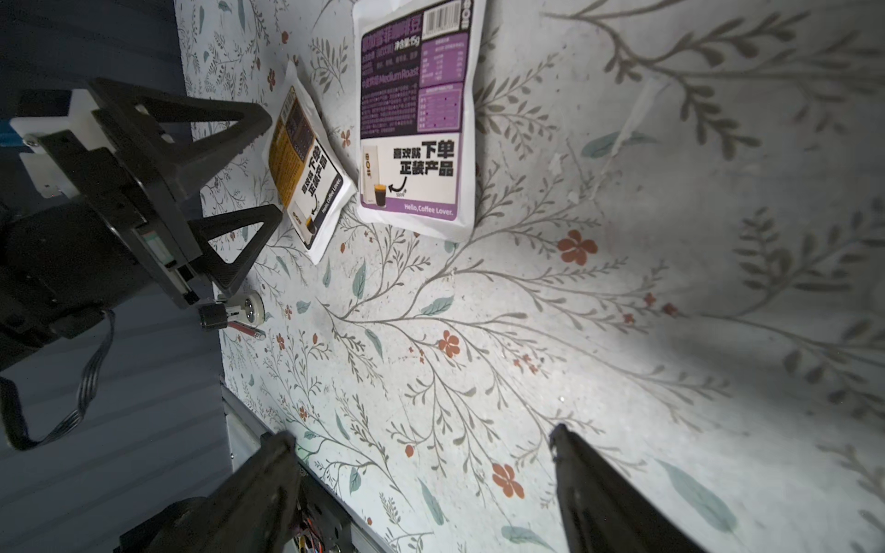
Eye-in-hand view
In the left-right direction, the bag @ (416,41) is displaced from the claw by 0.3 in to the left.
Relative to the camera, the bag @ (416,41) sits at a depth of 6.3 in.
In image space, the end effector points at the bag @ (416,41) after moving up.
